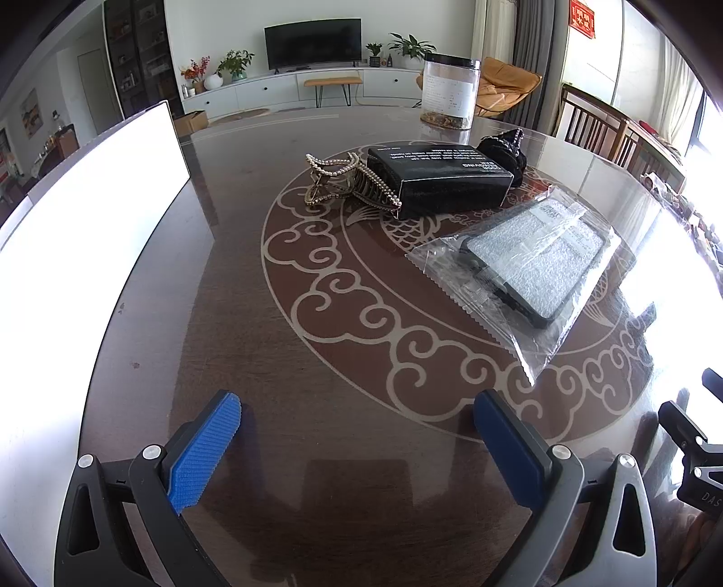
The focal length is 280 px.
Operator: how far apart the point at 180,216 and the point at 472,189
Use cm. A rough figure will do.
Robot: approx 24cm
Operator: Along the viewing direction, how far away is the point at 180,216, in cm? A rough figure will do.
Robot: 20cm or so.
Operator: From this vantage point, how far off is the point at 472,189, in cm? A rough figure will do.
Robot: 17cm, roughly.
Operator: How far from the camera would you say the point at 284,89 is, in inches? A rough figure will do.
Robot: 75in.
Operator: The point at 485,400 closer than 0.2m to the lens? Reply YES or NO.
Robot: YES
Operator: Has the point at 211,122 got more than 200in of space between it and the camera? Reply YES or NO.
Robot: NO
